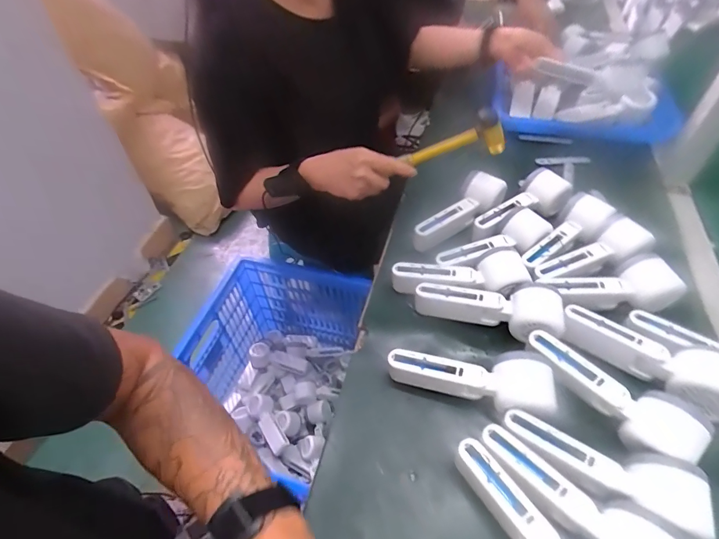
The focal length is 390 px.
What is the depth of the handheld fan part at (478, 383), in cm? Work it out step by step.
Edges: (389, 373), (555, 388)
Actual size: about 17.5 cm
Size in the image = sqrt((555 - 389)^2 + (388 - 373)^2) = 167 px
Depth = focal length * actual size / size in the image = 390 * 17.5 / 167 = 40.9 cm
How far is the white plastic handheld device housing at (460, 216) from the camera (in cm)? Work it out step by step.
Edges: (418, 251), (496, 176)
Actual size: about 15.6 cm
Size in the image = sqrt((496 - 418)^2 + (251 - 176)^2) = 108 px
Depth = focal length * actual size / size in the image = 390 * 15.6 / 108 = 56.3 cm
